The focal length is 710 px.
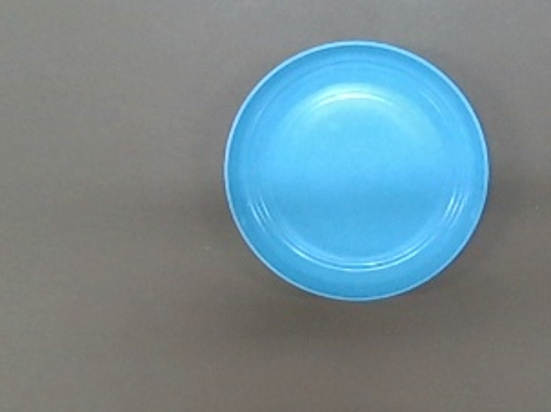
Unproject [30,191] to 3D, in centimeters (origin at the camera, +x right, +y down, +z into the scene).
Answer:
(-19.8, -1.2, 58.3)

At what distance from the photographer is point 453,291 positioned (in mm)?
558

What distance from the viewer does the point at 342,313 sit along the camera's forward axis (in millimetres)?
573

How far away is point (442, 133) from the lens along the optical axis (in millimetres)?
527

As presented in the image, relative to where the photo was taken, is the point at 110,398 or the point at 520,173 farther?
the point at 110,398

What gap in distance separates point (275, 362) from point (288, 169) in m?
0.164

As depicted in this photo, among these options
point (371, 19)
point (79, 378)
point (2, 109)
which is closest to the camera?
point (371, 19)

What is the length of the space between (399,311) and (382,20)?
9.02 inches

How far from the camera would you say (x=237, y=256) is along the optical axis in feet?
1.877

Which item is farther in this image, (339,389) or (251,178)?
(339,389)

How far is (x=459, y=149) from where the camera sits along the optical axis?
52.5 centimetres

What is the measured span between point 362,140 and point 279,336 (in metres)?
0.176

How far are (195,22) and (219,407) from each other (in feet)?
1.044

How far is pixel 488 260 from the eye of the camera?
0.550m

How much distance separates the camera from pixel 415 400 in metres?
0.581

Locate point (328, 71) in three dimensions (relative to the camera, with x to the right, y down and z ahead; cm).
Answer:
(4.0, -10.0, 52.7)

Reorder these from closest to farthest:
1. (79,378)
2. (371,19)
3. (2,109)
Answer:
(371,19) < (2,109) < (79,378)

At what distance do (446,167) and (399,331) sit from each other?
140 millimetres

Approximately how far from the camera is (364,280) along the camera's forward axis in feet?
1.798

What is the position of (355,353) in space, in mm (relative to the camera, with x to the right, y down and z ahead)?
(67, 122, 579)

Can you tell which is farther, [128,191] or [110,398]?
[110,398]

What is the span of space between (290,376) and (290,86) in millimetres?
240

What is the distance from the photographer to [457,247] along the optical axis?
53.0 centimetres
